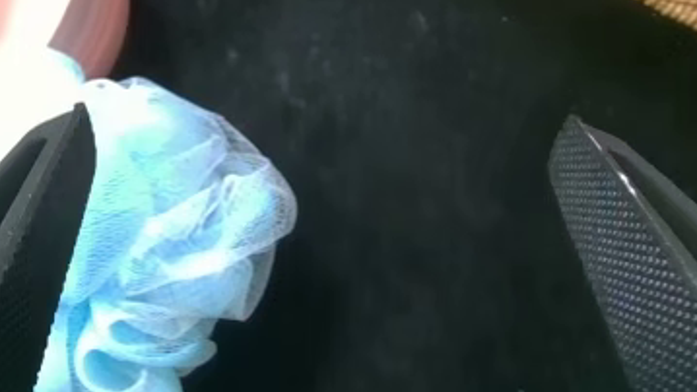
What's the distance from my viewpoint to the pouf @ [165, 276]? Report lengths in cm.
19.8 cm

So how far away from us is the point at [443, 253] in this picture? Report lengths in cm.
24.0 cm

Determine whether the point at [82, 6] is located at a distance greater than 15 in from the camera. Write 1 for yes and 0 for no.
0

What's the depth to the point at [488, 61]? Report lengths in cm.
25.1 cm

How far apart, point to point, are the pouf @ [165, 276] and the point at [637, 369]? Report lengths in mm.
140 mm

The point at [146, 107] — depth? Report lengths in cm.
20.8 cm

